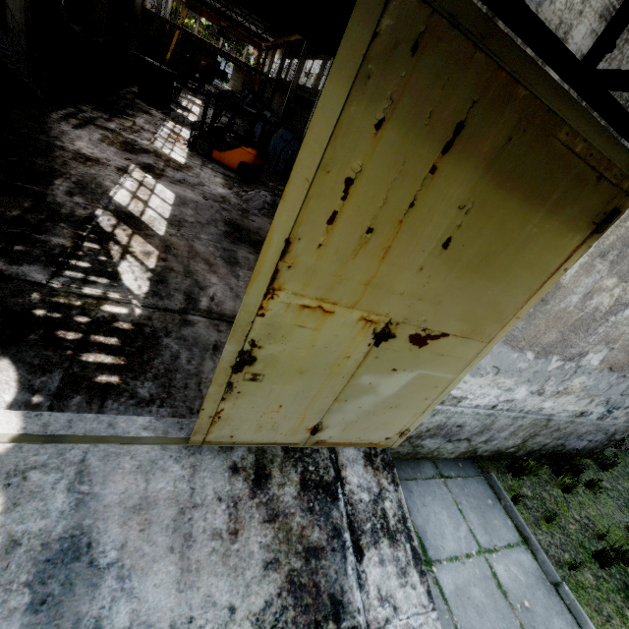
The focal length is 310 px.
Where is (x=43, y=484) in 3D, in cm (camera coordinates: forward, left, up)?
(262, 226, -141)

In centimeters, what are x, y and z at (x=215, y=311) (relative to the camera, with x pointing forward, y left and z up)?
(526, 165, 6)

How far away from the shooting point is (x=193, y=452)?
3291 mm

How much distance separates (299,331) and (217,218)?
6.73m

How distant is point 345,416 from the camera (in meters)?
3.69

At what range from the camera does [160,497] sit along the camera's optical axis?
2926mm

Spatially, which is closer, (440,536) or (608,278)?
(608,278)

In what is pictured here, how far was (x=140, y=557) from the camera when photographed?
8.56 ft

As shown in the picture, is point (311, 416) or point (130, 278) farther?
point (130, 278)

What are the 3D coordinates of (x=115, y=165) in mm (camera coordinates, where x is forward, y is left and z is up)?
(8242, 5216, 3902)

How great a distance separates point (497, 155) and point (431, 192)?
0.48 metres

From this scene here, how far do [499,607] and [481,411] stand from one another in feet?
7.43

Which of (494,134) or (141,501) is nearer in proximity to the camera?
(494,134)

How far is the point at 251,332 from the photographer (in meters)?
2.56

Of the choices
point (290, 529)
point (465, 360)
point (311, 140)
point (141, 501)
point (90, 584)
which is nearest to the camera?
point (311, 140)

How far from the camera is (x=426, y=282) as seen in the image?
2682 mm

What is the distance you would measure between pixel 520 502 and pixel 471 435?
1.65 m

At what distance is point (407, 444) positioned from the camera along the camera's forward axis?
4.63 m

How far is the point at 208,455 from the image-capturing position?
11.0ft

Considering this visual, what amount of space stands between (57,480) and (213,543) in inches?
57.4

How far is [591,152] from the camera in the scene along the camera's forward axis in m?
2.28

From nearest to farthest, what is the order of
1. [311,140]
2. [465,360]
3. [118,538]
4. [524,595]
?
1. [311,140]
2. [118,538]
3. [465,360]
4. [524,595]

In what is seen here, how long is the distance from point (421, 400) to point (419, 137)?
298cm
